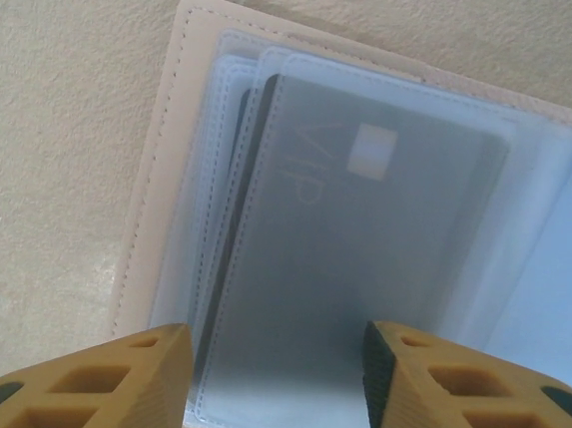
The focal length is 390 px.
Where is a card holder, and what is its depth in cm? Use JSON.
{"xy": [366, 192], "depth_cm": 9.0}
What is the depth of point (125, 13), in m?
0.097
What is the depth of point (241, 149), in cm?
9.2
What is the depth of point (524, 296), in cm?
9.3
